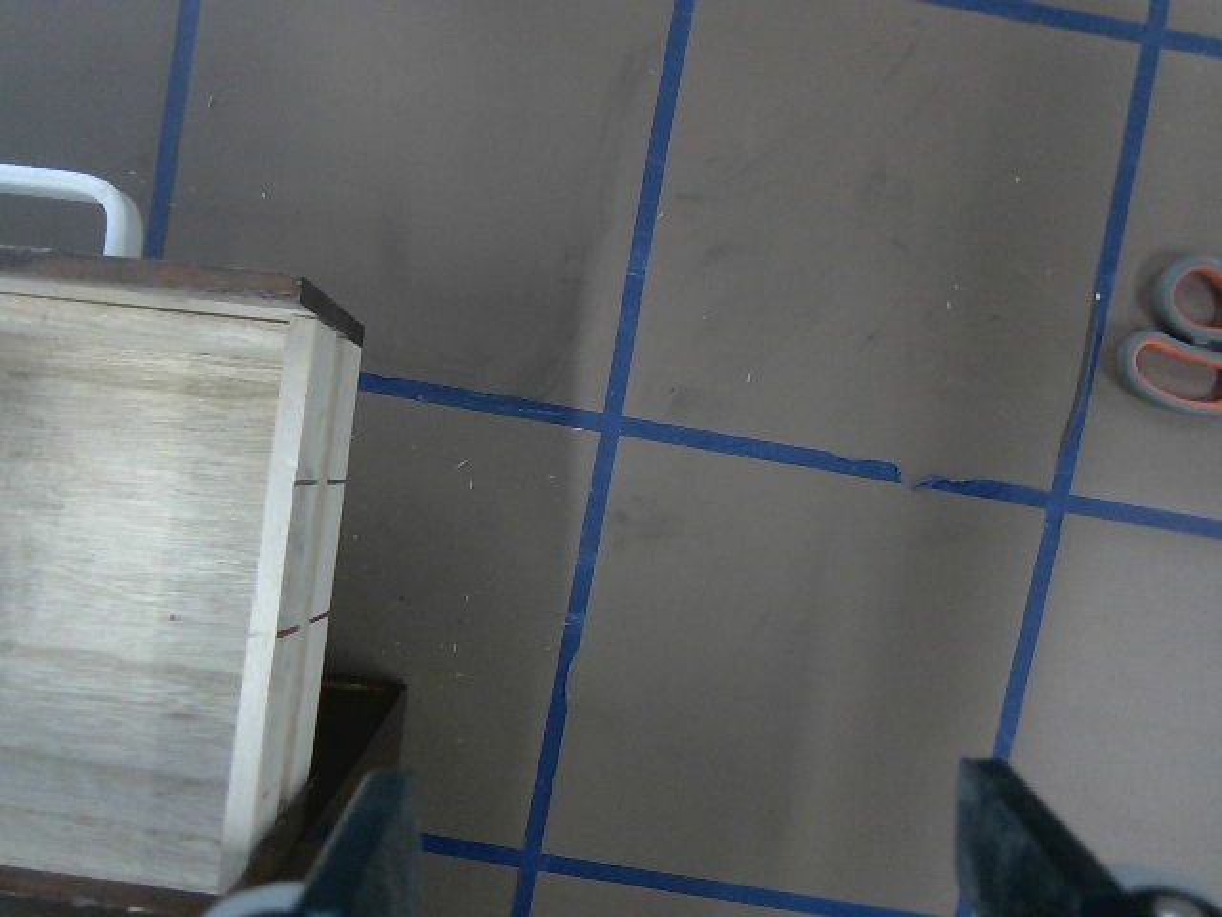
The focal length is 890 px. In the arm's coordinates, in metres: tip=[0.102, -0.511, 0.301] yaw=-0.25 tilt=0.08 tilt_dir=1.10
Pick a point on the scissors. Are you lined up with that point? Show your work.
Scissors: at (1194, 342)
Going straight down, the gripper lands at: (632, 558)
Error right in the picture: about 0.290 m
Error up in the picture: about 0.106 m
Picture right, in the arm's axes = (cos(yaw), sin(yaw)) = (cos(-0.25), sin(-0.25)) = (0.969, -0.247)
Picture up, in the arm's axes = (-sin(yaw), cos(yaw)) = (0.247, 0.969)
Move = error right * picture right + error up * picture up = 0.290 * (0.969, -0.247) + 0.106 * (0.247, 0.969) = (0.307, 0.031) m
Target = tip + move = (0.102, -0.511) + (0.307, 0.031) = (0.409, -0.480) m
Distance to move = sqrt(0.307^2 + 0.031^2) = 0.309 m
Lined up (within 0.02 m)? 0.309 >= 0.02, so no
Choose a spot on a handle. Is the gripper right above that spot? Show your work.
Handle: at (20, 180)
Going straight down, the gripper lands at: (632, 558)
Error right in the picture: about -0.218 m
Error up in the picture: about 0.158 m
Picture right, in the arm's axes = (cos(yaw), sin(yaw)) = (cos(-0.25), sin(-0.25)) = (0.969, -0.247)
Picture up, in the arm's axes = (-sin(yaw), cos(yaw)) = (0.247, 0.969)
Move = error right * picture right + error up * picture up = -0.218 * (0.969, -0.247) + 0.158 * (0.247, 0.969) = (-0.172, 0.207) m
Target = tip + move = (0.102, -0.511) + (-0.172, 0.207) = (-0.070, -0.304) m
Distance to move = sqrt((-0.172)^2 + 0.207^2) = 0.269 m
Lined up (within 0.02 m)? 0.269 >= 0.02, so no
